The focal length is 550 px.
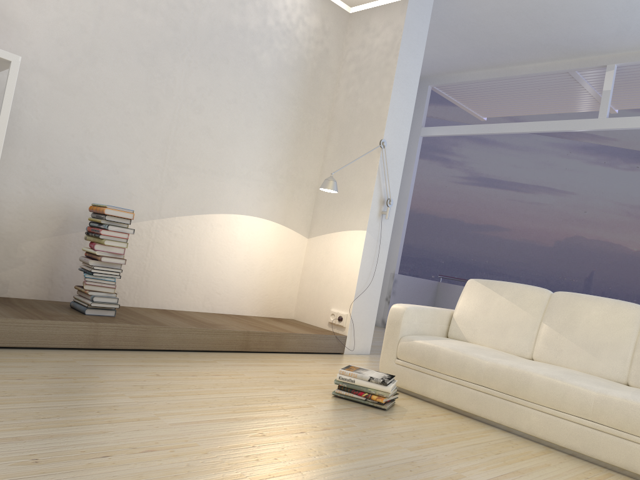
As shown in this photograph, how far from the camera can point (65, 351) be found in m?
3.09

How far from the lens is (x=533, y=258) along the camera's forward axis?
35.7ft

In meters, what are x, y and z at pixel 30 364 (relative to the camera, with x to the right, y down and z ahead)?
(-1.41, 0.61, 2.71)

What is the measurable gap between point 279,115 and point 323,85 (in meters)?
0.63

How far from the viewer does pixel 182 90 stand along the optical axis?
424 centimetres

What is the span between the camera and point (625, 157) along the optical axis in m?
10.8

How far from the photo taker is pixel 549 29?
5.81m

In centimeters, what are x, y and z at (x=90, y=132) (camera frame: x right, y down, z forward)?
(-157, -73, 379)

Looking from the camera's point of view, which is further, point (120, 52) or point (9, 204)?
point (120, 52)

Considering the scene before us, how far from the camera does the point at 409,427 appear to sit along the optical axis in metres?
2.85

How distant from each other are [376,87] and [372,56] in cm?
33

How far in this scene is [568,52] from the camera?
6253 millimetres

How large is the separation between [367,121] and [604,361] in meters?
2.78

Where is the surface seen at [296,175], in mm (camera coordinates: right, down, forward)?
(-217, -599, 5133)

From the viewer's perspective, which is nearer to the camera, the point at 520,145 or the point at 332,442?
the point at 332,442

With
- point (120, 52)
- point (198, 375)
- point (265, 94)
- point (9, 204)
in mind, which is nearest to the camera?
point (198, 375)

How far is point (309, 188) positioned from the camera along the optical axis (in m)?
5.26

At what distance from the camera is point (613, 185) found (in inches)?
426

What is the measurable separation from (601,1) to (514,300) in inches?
125

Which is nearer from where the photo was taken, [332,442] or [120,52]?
[332,442]

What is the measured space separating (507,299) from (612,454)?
4.37ft

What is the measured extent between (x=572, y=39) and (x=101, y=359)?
5.60m

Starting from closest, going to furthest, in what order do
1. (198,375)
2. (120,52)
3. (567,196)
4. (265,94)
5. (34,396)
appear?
(34,396)
(198,375)
(120,52)
(265,94)
(567,196)
